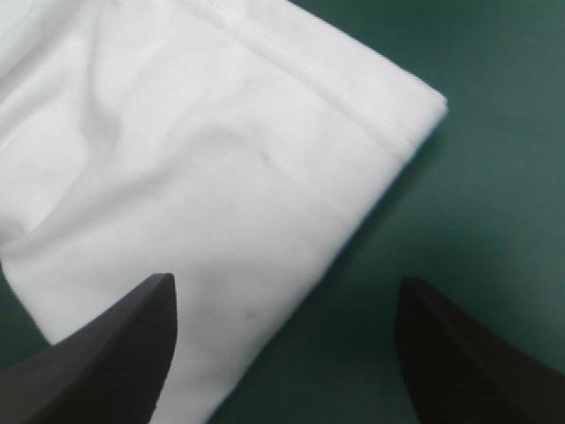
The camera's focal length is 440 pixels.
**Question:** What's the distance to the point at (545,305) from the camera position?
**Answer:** 0.139 metres

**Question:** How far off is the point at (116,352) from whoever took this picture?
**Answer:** 0.083 metres

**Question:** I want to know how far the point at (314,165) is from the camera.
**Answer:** 0.170 metres

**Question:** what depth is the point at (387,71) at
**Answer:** 0.166 metres

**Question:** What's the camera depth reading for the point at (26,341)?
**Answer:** 0.211 metres

